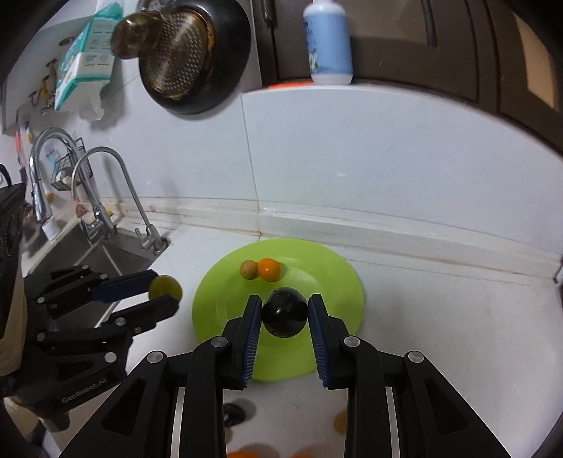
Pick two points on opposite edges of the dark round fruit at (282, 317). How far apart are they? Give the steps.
Real size ≈ 2.9 cm
Endpoints: (273, 335), (297, 291)
Apparent size = √((297 − 273)² + (335 − 291)²) = 50 px
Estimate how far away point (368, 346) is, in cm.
7.3
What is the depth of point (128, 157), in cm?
40.9
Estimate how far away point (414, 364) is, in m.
0.06
